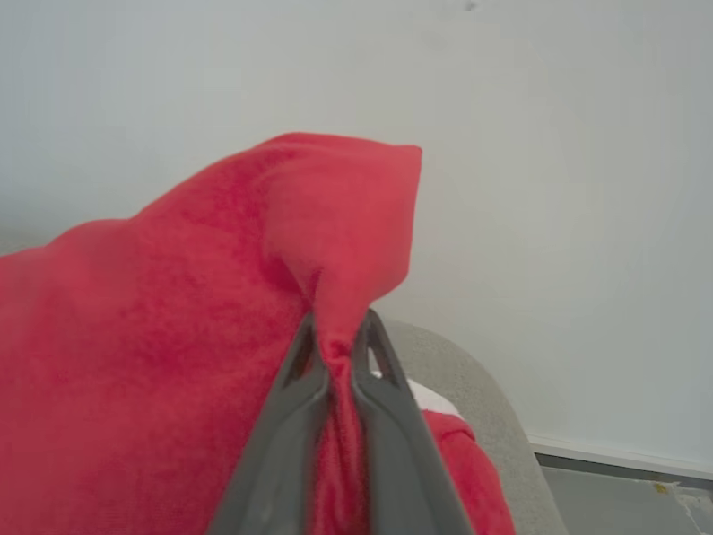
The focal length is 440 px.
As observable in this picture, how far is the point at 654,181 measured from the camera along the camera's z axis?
16.52 inches

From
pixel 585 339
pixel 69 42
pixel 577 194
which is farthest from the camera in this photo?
pixel 585 339

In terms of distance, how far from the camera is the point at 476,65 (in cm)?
36.4

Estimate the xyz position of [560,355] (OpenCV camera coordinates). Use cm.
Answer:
(25.3, 11.0, 53.8)

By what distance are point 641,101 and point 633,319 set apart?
0.252 metres

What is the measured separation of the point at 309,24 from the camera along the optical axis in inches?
13.60

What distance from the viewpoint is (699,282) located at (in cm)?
48.4

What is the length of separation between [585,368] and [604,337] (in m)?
0.052

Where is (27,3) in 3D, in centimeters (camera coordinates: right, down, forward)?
(-23.8, -19.1, 32.7)

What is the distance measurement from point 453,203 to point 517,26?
14.7 centimetres

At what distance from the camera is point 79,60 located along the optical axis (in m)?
0.348

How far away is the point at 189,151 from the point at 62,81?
0.105 m

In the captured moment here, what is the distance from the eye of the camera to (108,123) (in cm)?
37.4

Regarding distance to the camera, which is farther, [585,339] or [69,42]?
[585,339]

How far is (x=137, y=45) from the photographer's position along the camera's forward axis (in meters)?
0.346

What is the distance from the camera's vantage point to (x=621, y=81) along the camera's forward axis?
0.373 m

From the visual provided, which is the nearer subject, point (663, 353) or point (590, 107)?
point (590, 107)

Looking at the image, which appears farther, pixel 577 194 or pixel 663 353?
pixel 663 353

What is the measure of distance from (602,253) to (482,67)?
232 mm

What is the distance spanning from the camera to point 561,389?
569 mm

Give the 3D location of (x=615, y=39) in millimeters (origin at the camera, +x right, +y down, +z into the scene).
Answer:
(203, -177, 356)

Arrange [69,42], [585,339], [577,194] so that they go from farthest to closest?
[585,339] > [577,194] > [69,42]

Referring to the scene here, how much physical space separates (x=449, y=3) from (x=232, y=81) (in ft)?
0.572
